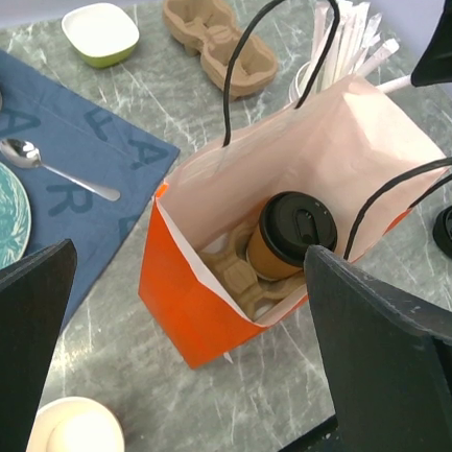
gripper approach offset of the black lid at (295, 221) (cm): 17.9
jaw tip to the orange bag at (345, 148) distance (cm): 29.2
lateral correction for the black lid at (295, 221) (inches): 3.9 right
